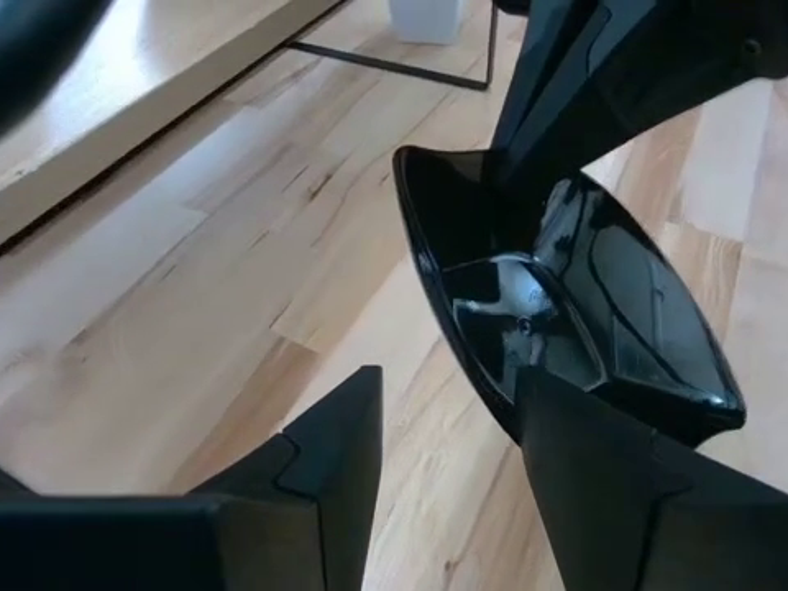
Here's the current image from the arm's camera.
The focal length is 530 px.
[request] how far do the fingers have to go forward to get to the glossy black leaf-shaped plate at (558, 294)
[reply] 3.6 centimeters
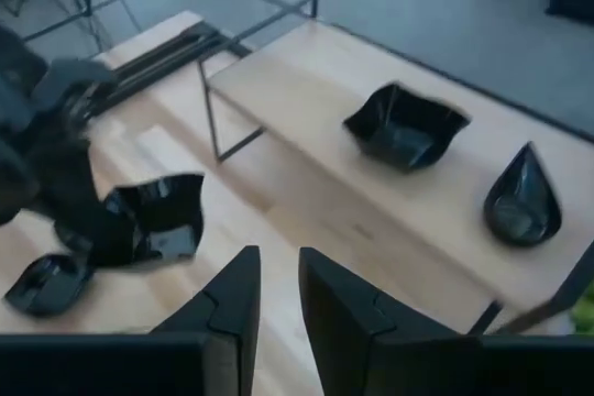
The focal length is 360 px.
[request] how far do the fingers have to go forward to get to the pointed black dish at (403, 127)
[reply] 25.9 centimeters
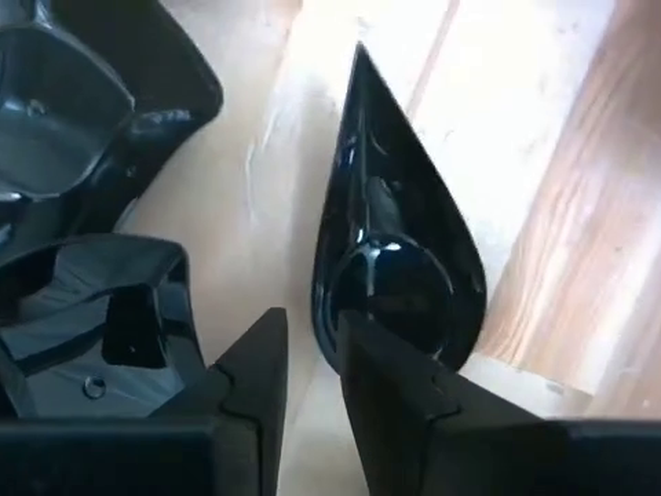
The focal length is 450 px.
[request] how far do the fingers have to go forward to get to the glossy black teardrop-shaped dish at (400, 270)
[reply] 1.3 centimeters
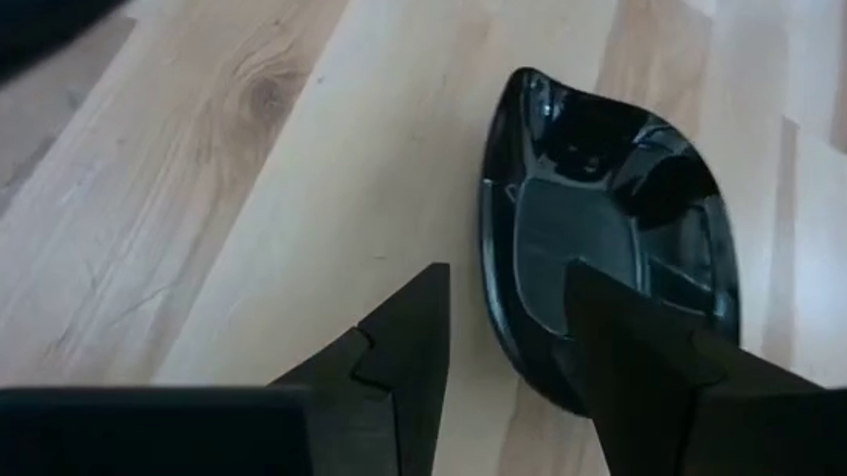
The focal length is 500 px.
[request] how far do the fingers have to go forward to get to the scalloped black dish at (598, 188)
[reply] 5.2 centimeters
